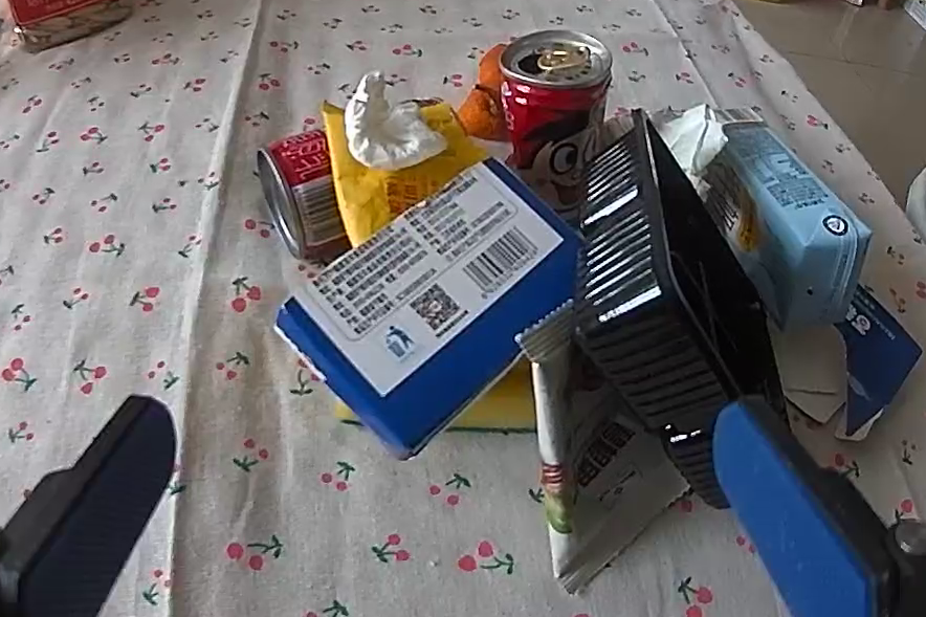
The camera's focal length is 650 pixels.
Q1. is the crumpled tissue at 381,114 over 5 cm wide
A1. No.

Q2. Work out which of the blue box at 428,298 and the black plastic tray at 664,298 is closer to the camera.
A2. Comparing the blue box at 428,298 with the black plastic tray at 664,298, the nearer to the camera is the black plastic tray.

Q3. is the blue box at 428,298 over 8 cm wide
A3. No.

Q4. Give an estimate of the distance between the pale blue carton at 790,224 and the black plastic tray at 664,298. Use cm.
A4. Measured in 3D, the distance from the pale blue carton at 790,224 to the black plastic tray at 664,298 is 11.3 cm.

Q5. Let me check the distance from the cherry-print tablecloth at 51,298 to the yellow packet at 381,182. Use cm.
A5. In the real scene, the cherry-print tablecloth at 51,298 and the yellow packet at 381,182 are separated by 16.0 cm, point to point.

